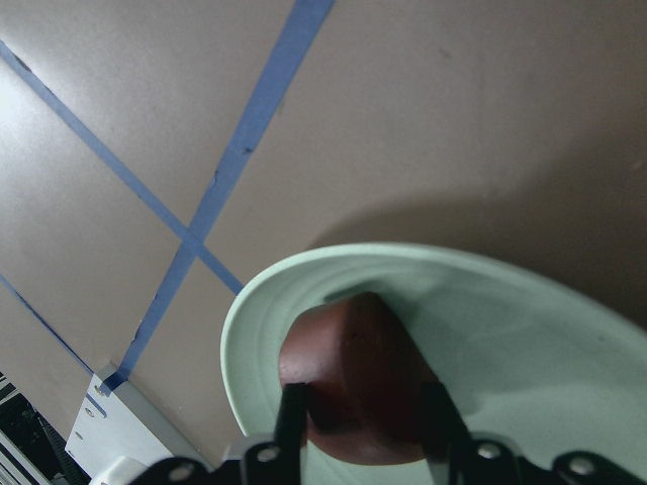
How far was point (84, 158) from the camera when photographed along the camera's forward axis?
0.760 ft

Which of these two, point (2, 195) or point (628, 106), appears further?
point (2, 195)

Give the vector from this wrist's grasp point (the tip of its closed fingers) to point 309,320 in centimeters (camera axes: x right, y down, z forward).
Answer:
(-1.8, -3.1, 0.1)

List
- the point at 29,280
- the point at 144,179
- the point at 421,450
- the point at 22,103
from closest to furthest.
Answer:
the point at 421,450, the point at 144,179, the point at 22,103, the point at 29,280

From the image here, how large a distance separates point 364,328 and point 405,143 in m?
0.059

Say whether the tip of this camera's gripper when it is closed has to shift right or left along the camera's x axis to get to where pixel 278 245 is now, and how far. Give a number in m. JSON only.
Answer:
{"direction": "left", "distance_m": 0.032}

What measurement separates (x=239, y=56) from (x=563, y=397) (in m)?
0.150

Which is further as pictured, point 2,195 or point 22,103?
point 2,195

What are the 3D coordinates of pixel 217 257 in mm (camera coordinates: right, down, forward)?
(-50, 7, 213)

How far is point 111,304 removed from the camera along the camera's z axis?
11.73 inches

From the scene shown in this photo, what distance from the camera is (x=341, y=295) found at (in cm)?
17.2

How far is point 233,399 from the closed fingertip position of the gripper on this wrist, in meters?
0.077

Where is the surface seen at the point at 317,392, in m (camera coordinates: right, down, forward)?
(-0.003, 0.049, 0.151)

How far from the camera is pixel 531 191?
124mm

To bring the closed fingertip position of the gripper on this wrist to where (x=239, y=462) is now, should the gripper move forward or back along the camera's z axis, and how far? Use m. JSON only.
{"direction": "back", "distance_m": 0.050}

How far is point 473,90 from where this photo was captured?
12.0cm

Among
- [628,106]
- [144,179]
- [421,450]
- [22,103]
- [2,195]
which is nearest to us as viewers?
[628,106]

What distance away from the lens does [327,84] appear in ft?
0.462

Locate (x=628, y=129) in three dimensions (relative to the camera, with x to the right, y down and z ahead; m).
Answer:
(0.068, -0.025, 0.106)

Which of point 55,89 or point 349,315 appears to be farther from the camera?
point 55,89

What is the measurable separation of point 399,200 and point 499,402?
7.9 cm

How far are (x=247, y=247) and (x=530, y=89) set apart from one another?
0.410 feet

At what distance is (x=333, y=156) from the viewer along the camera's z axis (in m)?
0.152

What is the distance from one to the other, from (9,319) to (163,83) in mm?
371

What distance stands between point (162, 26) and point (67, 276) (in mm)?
214

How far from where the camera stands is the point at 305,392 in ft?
0.493

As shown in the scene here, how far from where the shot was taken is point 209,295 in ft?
0.761
